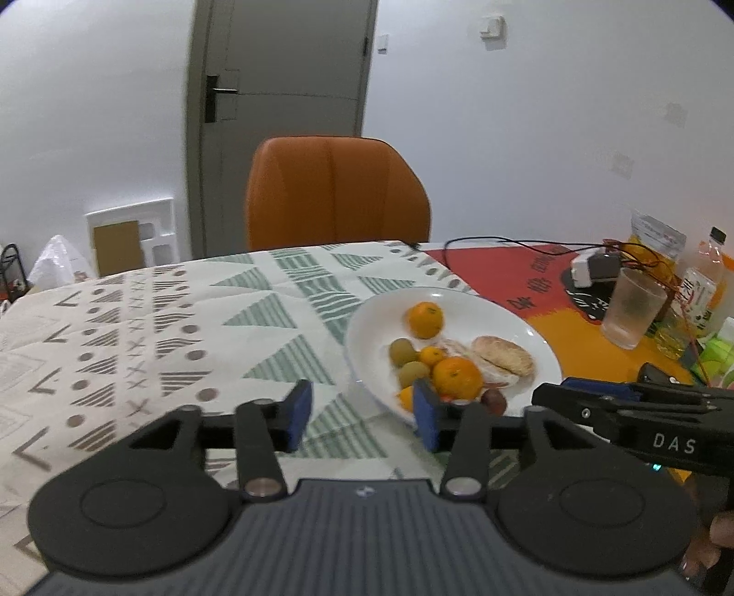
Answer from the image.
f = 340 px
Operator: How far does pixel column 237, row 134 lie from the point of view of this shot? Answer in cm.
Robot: around 138.6 cm
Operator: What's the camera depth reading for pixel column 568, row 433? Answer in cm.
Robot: around 7.6 cm
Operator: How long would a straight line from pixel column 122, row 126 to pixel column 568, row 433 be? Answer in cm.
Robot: around 175.0 cm
